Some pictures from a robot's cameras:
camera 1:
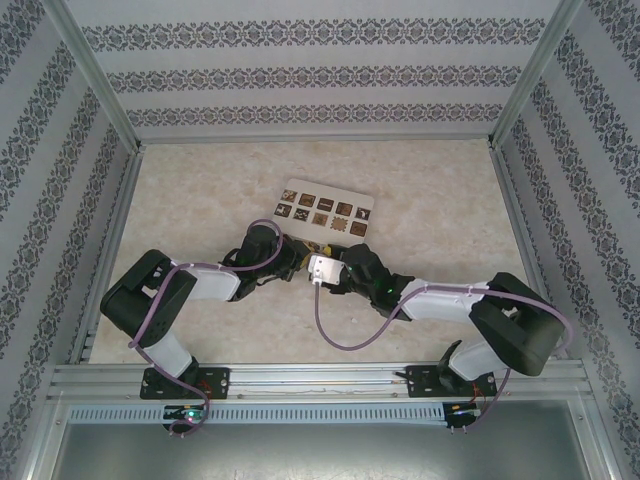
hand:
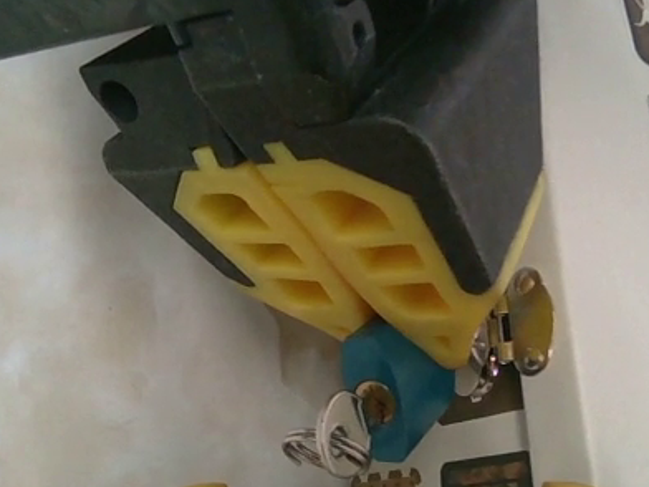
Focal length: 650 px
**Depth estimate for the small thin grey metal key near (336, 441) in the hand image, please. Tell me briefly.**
Somewhere near 113 millimeters.

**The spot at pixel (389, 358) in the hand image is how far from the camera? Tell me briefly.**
Close to 117 millimeters.

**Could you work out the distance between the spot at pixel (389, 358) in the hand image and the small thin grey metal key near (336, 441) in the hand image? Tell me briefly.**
Roughly 17 millimeters in a straight line.

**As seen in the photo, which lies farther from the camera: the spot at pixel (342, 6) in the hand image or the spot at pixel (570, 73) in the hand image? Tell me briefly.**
Looks like the spot at pixel (570, 73) in the hand image.

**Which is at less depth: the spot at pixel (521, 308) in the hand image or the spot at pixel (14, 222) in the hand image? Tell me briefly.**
That would be the spot at pixel (521, 308) in the hand image.

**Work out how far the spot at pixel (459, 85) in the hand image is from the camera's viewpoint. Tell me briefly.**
Depth: 80 millimeters.

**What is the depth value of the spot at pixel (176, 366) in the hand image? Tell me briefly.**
The camera is 167 millimeters from the spot at pixel (176, 366) in the hand image.

